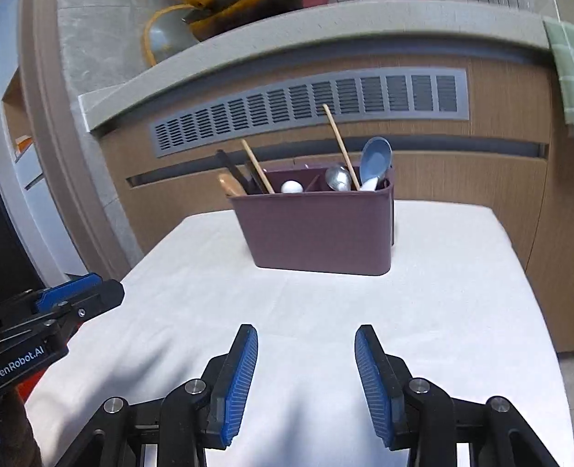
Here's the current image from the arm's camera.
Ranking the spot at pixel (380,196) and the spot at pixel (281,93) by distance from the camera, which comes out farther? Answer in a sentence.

Of the two, the spot at pixel (380,196) and the spot at pixel (281,93), the farther is the spot at pixel (281,93).

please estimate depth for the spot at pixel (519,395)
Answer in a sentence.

The depth of the spot at pixel (519,395) is 136 mm.

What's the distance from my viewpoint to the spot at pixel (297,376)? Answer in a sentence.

The spot at pixel (297,376) appears at a camera distance of 216 mm.

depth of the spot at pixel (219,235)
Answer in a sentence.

The camera sees the spot at pixel (219,235) at a depth of 478 mm.

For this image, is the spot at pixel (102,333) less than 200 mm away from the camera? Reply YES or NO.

NO

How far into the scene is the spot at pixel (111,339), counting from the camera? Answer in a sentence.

The distance between the lens and the spot at pixel (111,339) is 299 mm.

